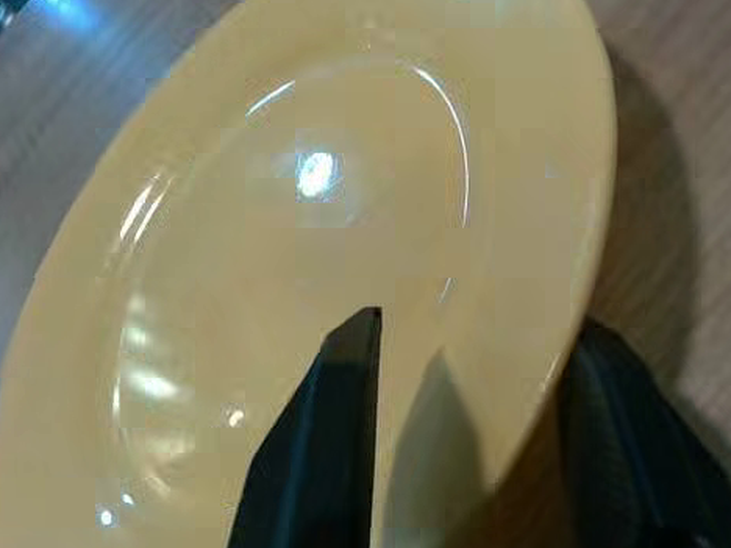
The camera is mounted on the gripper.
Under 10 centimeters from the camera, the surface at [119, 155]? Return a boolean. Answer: False
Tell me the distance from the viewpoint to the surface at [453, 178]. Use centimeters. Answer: 14.0 centimeters
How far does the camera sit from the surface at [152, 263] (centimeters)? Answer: 21.2 centimeters
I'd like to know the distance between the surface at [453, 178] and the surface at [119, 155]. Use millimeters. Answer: 143 millimeters
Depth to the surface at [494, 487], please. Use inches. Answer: 3.6 inches
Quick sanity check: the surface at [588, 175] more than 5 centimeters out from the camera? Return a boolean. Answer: True
